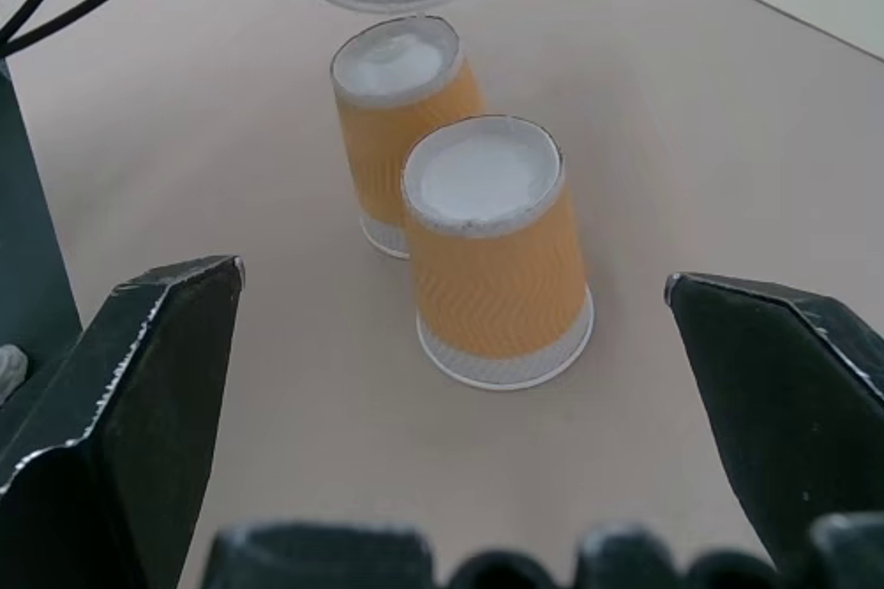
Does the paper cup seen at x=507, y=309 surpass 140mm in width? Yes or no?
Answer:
No.
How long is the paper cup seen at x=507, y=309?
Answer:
102mm.
